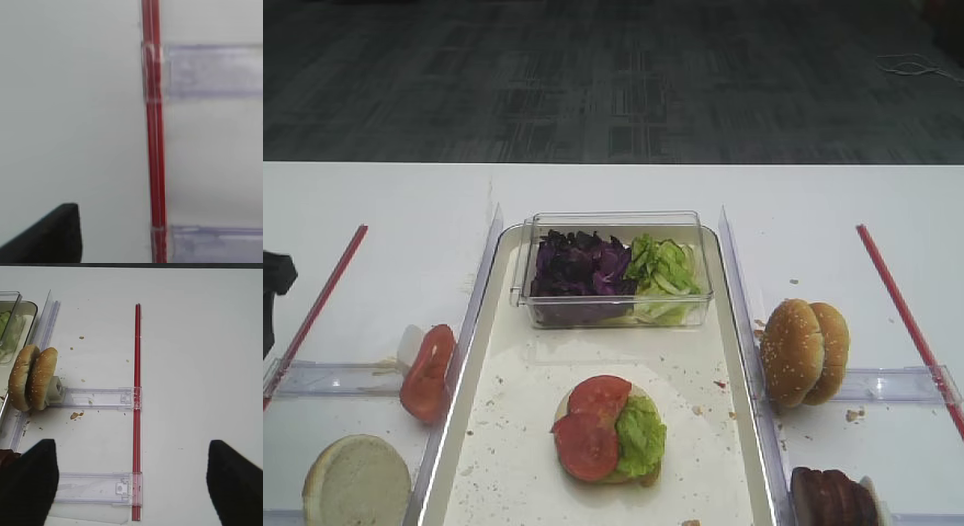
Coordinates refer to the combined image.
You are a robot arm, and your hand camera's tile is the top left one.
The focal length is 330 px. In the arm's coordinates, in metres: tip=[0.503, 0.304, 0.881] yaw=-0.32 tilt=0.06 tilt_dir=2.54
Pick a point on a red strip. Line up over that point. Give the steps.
Red strip: at (153, 150)
Going straight down, the gripper lands at: (185, 131)
Gap right in the picture ≈ -0.021 m
Gap up in the picture ≈ -0.015 m
Picture right, in the arm's axes = (cos(yaw), sin(yaw)) = (cos(-0.32), sin(-0.32)) = (0.949, -0.315)
Picture up, in the arm's axes = (-sin(yaw), cos(yaw)) = (0.315, 0.949)
Move = gap right × picture right + gap up × picture up = -0.021 × (0.949, -0.315) + (-0.015) × (0.315, 0.949) = (-0.025, -0.008) m
New position = tip + move = (0.503, 0.304) + (-0.025, -0.008) = (0.478, 0.296) m
Distance to move = √((-0.025)² + (-0.008)²) = 0.026 m
Already lined up (within 0.02 m)? 0.026 ≥ 0.02, so no
